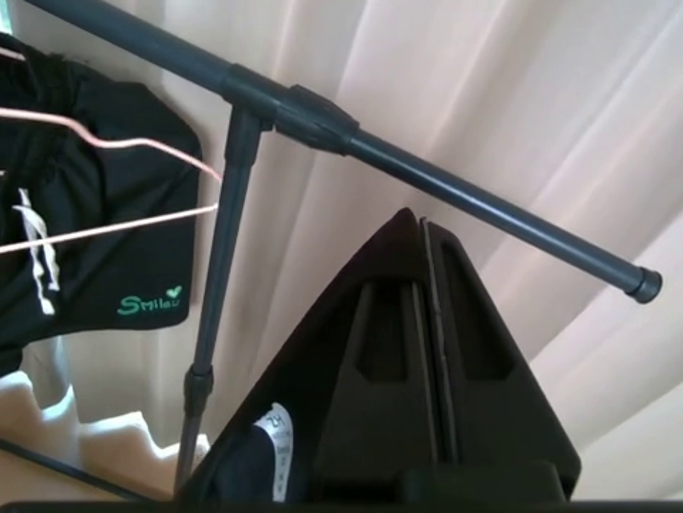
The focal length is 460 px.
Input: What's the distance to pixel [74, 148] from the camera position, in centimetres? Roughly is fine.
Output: 47
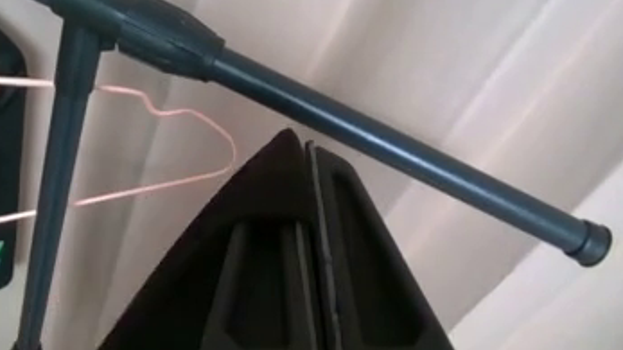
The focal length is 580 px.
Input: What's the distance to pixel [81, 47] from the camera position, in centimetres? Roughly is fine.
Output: 31
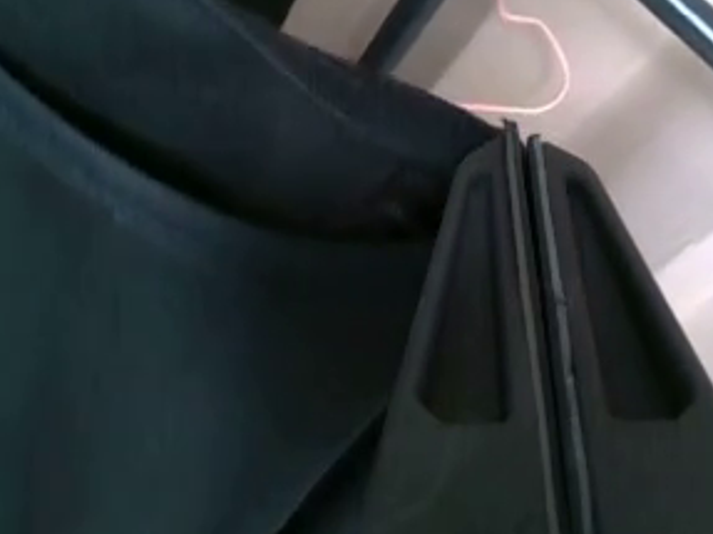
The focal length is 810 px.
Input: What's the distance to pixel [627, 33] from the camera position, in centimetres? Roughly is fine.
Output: 59
